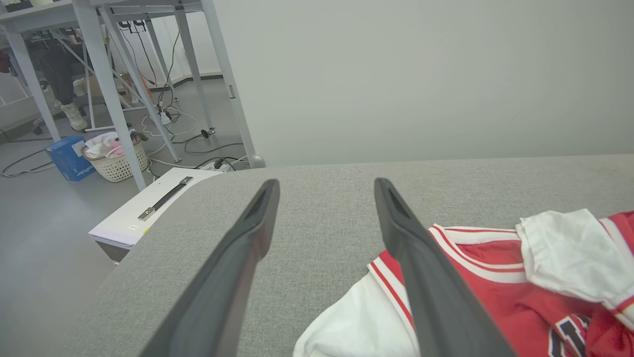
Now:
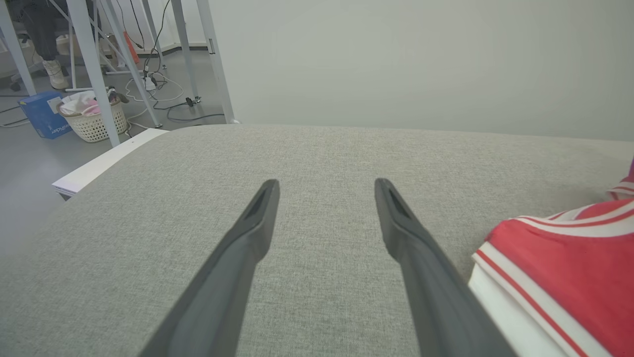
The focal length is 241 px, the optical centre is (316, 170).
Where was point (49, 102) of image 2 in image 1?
[74, 146]
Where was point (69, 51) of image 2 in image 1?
[85, 92]
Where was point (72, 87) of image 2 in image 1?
[91, 127]
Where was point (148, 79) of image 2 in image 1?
[163, 114]
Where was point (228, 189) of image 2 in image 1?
[277, 249]
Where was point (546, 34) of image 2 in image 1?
[556, 56]
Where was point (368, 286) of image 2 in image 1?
hidden
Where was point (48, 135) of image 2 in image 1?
[73, 177]
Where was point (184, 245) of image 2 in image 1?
[249, 314]
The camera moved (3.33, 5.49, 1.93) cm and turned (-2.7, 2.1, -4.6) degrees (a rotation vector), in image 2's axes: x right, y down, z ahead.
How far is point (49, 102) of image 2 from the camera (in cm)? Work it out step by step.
Match in image 1: (74, 146)
Lens distortion: too large to triangulate
Depth ≈ 108.3 cm
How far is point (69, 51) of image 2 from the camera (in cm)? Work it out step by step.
Match in image 1: (85, 92)
Lens distortion: too large to triangulate
Depth ≈ 166.2 cm
